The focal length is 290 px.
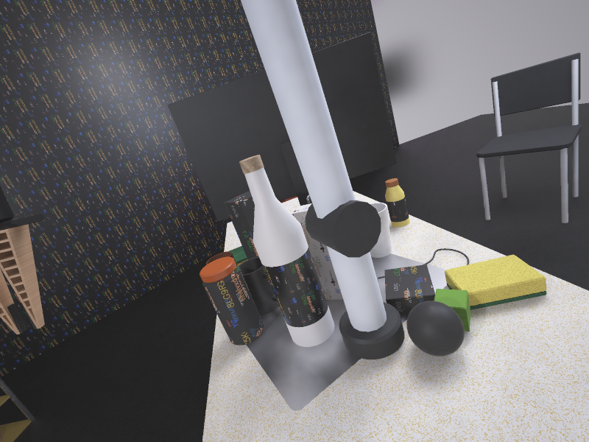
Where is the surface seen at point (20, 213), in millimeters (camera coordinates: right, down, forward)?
(-1980, -56, 2071)

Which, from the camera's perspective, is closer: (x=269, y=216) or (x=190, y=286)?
(x=269, y=216)

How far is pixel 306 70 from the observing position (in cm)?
29.1

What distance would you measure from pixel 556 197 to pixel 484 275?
2095 millimetres

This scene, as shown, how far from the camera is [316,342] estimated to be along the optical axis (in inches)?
17.71

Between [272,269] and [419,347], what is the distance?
8.44 inches

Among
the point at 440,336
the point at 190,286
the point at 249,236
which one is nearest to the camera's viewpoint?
the point at 440,336

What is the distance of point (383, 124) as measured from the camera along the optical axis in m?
0.88

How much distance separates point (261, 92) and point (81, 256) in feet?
7.51

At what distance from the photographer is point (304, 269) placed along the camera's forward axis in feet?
1.37

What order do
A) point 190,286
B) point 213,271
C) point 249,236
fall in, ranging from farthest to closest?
1. point 190,286
2. point 249,236
3. point 213,271

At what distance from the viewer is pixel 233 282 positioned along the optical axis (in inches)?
18.52

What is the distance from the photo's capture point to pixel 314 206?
1.161 ft

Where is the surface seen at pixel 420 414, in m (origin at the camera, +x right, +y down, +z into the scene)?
(0.137, 0.210, 0.311)

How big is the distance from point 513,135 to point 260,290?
7.025 ft

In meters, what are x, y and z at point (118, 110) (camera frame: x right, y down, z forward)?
(-1.486, -0.938, 2.427)

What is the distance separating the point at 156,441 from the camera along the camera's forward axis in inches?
45.78

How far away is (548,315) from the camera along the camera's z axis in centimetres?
37.2

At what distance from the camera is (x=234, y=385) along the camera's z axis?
0.43 m

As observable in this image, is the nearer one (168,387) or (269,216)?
(269,216)

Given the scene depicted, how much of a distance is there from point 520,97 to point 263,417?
2.33m

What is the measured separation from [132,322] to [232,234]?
63.35 inches

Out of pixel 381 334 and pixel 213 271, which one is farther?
pixel 213 271
